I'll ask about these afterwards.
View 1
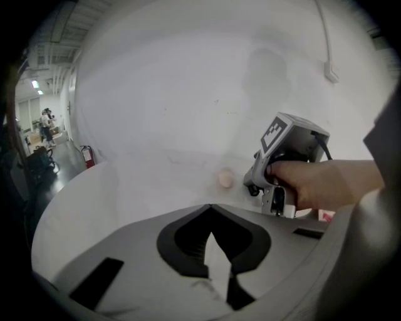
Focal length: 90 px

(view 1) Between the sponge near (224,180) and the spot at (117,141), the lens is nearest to the sponge near (224,180).
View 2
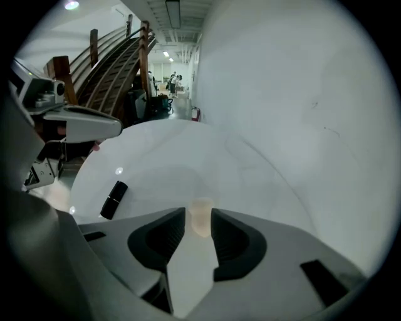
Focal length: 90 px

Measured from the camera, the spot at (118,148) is 23.7 centimeters away.
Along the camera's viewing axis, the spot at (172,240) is 7.2 centimeters out.
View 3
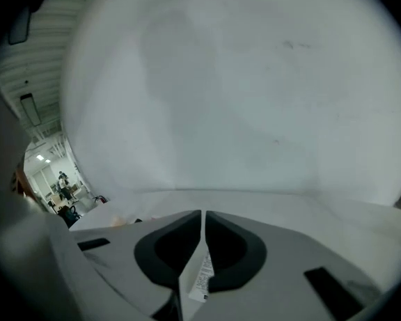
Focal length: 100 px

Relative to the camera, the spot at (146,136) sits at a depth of 31.8 centimeters.
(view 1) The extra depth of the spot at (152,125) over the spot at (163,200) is 29.1 centimeters.
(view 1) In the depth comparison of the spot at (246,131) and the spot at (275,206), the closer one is the spot at (275,206).
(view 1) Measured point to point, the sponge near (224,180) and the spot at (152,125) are 45.9 centimeters apart.
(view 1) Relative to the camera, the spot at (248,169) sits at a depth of 33.5 centimeters.
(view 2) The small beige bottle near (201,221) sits 14.4 centimeters from the camera.
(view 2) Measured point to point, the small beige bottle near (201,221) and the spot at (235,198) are 8.1 centimeters apart.
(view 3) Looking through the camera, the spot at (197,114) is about 22.7 centimeters away.
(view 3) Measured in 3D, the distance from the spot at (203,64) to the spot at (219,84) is 5.6 centimeters.
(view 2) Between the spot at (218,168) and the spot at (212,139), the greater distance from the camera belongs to the spot at (212,139).
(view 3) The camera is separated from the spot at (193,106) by 22.3 centimeters.
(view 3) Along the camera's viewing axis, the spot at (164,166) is 34.2 centimeters out.
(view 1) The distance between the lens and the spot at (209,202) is 17.9 centimeters.
